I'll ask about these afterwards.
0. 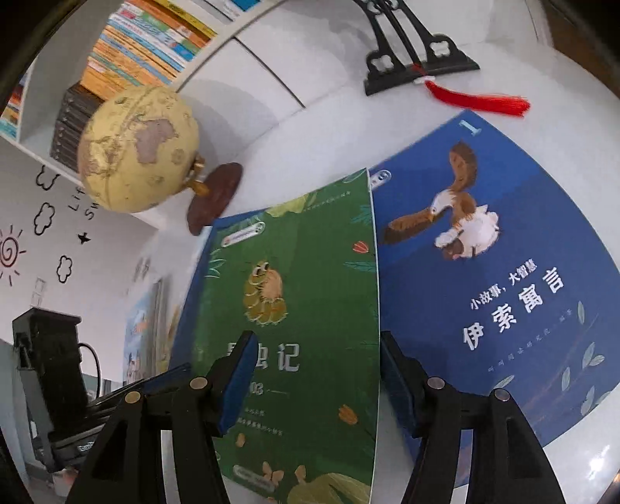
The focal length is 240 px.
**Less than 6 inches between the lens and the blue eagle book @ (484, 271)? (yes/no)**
Yes.

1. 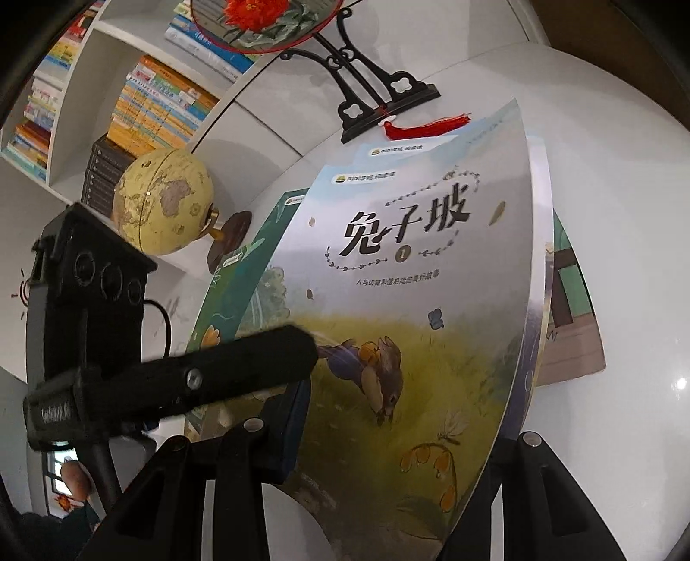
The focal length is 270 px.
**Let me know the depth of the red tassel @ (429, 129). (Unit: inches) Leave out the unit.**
8.7

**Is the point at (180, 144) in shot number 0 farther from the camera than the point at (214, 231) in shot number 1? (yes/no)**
No.

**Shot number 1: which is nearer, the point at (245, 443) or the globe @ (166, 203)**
point at (245, 443)

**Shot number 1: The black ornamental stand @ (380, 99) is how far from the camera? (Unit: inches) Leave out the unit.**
10.8

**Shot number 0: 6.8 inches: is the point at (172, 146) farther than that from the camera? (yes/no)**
Yes.

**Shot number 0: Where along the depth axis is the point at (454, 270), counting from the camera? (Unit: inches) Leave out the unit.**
4.7

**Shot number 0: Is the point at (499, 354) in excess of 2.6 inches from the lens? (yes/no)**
Yes.

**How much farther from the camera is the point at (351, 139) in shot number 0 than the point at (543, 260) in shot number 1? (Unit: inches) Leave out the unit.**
4.5

